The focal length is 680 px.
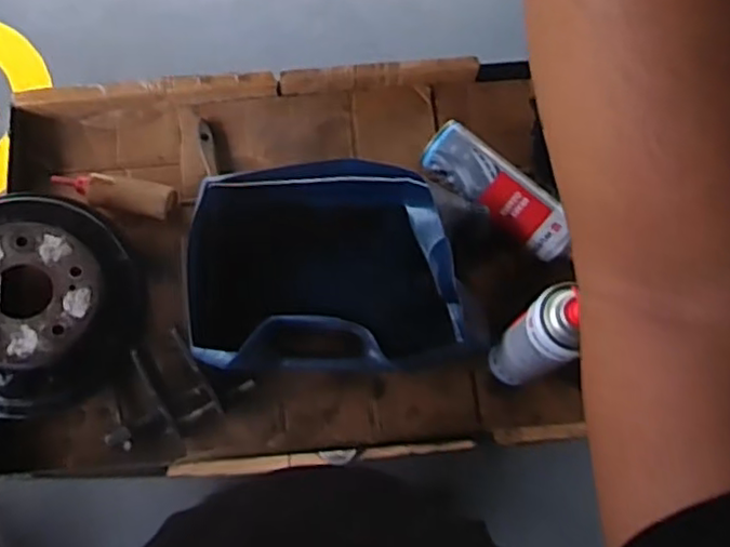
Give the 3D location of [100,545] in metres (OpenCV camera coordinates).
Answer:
(-0.588, 0.604, 1.483)

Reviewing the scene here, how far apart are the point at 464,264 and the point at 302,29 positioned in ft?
4.25

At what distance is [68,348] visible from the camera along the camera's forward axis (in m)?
0.73

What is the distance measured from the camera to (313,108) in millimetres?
892

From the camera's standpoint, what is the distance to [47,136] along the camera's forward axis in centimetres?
87.1

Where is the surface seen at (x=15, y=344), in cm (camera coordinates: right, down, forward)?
(-37.6, 7.6, 71.3)

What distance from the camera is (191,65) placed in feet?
6.29

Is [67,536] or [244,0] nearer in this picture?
[67,536]

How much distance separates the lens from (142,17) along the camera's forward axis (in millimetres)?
1922

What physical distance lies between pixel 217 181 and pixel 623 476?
0.57 m

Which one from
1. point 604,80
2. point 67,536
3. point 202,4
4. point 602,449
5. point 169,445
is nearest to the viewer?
point 604,80

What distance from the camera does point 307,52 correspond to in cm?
186.8

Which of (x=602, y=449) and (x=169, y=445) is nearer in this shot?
(x=602, y=449)

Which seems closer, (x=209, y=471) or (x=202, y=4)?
(x=209, y=471)

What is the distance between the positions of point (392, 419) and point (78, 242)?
0.42 m

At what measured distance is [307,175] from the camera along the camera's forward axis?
29.68 inches

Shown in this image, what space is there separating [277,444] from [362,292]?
20.6 cm

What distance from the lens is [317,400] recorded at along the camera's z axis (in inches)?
31.88

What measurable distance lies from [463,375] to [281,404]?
0.717ft

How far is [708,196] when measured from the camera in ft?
0.77

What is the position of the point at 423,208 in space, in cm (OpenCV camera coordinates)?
(7.2, -8.1, 85.6)

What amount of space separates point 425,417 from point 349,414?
0.09m

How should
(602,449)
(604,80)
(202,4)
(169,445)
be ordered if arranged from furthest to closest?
1. (202,4)
2. (169,445)
3. (602,449)
4. (604,80)
